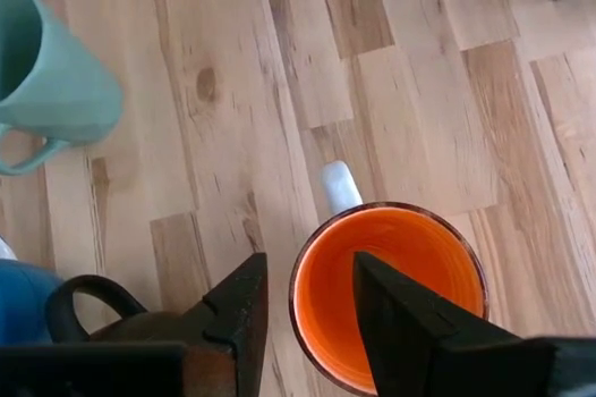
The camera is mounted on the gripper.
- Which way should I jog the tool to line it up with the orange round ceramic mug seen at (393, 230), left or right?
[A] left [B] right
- [B] right
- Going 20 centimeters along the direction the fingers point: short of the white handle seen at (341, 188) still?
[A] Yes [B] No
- [B] No
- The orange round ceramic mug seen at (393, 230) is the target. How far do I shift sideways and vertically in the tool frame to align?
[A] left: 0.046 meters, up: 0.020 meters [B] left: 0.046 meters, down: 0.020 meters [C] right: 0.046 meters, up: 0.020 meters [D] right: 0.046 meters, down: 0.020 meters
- [D] right: 0.046 meters, down: 0.020 meters
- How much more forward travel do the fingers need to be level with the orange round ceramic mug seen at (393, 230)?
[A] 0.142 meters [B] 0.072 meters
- [B] 0.072 meters
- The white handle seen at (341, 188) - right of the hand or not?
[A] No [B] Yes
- [B] Yes
